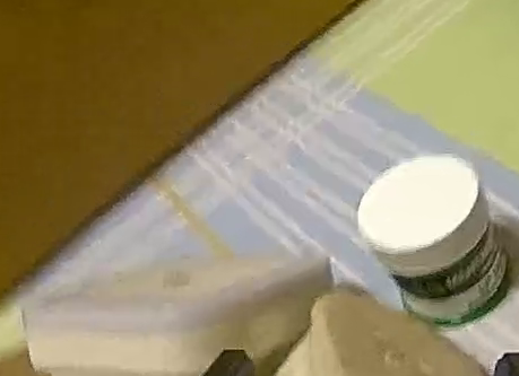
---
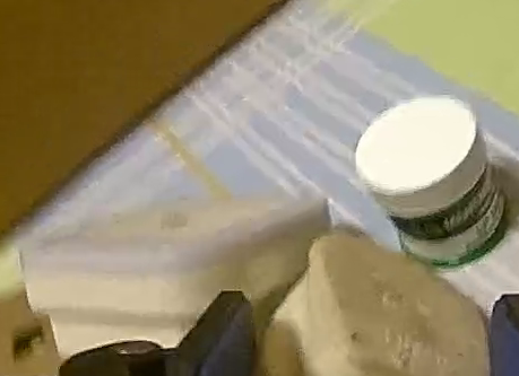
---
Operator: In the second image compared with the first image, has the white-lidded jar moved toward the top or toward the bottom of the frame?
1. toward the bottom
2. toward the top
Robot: 2.
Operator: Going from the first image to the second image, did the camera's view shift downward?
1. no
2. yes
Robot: 2.
